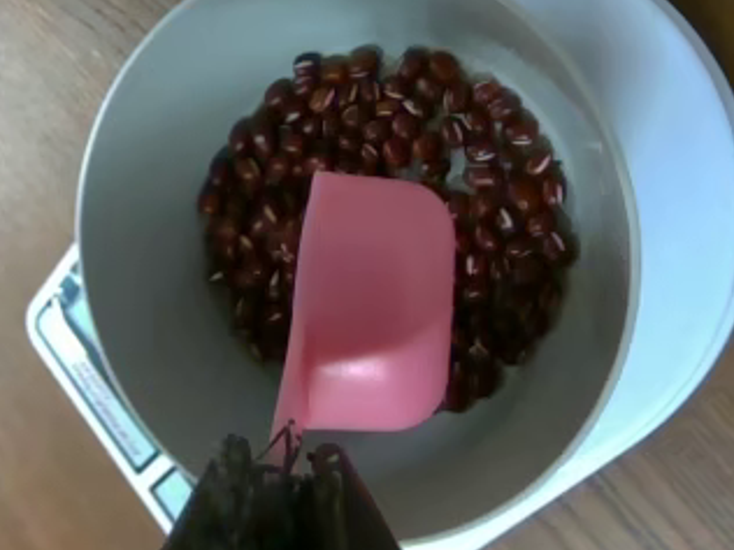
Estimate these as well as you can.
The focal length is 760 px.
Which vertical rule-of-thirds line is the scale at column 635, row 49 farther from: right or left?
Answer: Left
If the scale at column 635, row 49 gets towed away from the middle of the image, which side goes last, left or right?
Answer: Left
